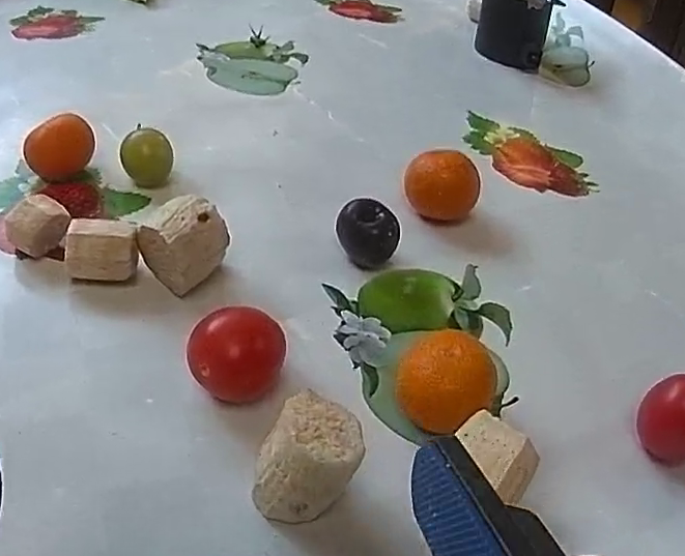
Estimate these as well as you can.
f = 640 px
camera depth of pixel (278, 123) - 13.9 inches
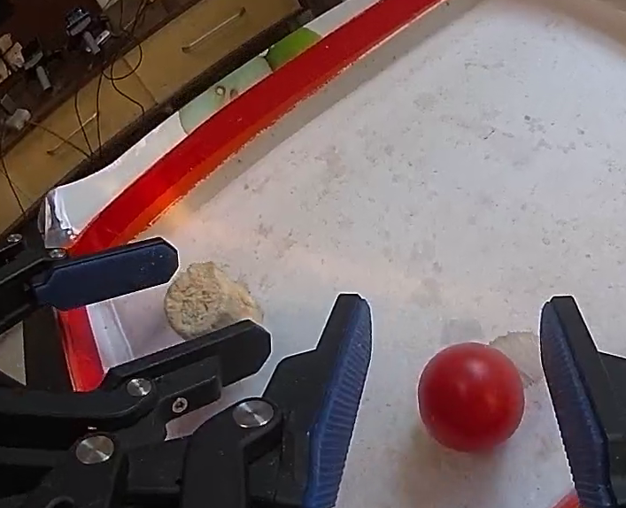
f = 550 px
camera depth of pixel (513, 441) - 5.8 inches
